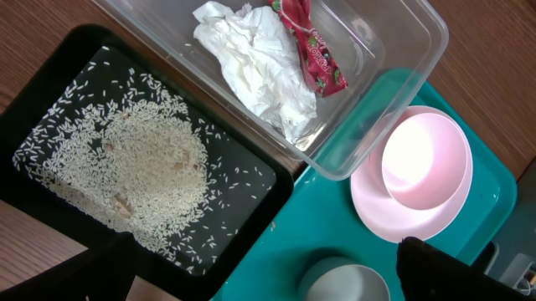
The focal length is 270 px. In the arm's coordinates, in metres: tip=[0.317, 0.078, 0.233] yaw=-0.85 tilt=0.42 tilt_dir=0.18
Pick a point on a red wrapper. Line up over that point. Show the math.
Red wrapper: pixel (322, 75)
Going straight down, the gripper lands at: (224, 160)
Offset right in the image ≈ 0.101 m
Offset up in the image ≈ 0.095 m
Image right, in the arm's axes = (cos(yaw), sin(yaw)) = (cos(-0.85), sin(-0.85)) = (0.660, -0.751)
Image up, in the arm's axes = (-sin(yaw), cos(yaw)) = (0.751, 0.660)
Move = offset right · image right + offset up · image up = 0.101 · (0.660, -0.751) + 0.095 · (0.751, 0.660) = (0.138, -0.013) m
Goal = tip + move = (0.317, 0.078) + (0.138, -0.013) = (0.455, 0.065) m
Length of the move = √(0.138² + (-0.013)²) = 0.139 m
Lined up before the move (within 0.02 m)? 0.139 ≥ 0.02, so no
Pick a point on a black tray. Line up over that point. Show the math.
Black tray: pixel (248, 218)
Going straight down, the gripper lands at: (224, 160)
Offset right in the image ≈ 0.029 m
Offset up in the image ≈ -0.075 m
Image right, in the arm's axes = (cos(yaw), sin(yaw)) = (cos(-0.85), sin(-0.85)) = (0.660, -0.751)
Image up, in the arm's axes = (-sin(yaw), cos(yaw)) = (0.751, 0.660)
Move = offset right · image right + offset up · image up = 0.029 · (0.660, -0.751) + (-0.075) · (0.751, 0.660) = (-0.037, -0.071) m
Goal = tip + move = (0.317, 0.078) + (-0.037, -0.071) = (0.280, 0.007) m
Length of the move = √((-0.037)² + (-0.071)²) = 0.080 m
Lined up before the move (within 0.02 m)? 0.080 ≥ 0.02, so no
